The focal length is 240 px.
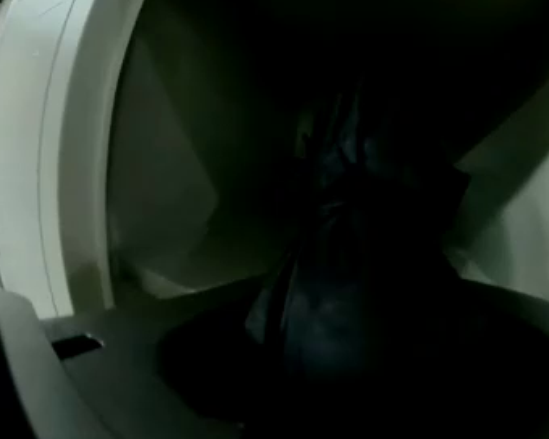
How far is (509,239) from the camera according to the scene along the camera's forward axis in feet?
0.446

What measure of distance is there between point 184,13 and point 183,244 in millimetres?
167

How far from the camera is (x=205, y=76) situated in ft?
0.598

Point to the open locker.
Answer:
(71, 121)

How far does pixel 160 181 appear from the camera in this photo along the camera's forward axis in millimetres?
174

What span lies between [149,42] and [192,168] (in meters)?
0.100

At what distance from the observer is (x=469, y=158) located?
0.217 metres

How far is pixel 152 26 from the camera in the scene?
0.391 feet

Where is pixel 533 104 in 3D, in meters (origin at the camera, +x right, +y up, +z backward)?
(0.182, 0.076, -0.095)

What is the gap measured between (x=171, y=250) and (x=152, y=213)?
0.035m

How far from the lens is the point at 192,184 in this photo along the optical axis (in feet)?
0.682

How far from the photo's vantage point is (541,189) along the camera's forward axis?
0.096m

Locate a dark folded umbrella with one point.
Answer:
[343, 210]

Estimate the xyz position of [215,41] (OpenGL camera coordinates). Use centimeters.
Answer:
(-5.7, 13.7, -17.1)

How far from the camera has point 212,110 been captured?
0.205 metres

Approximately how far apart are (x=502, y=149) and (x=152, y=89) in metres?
0.280
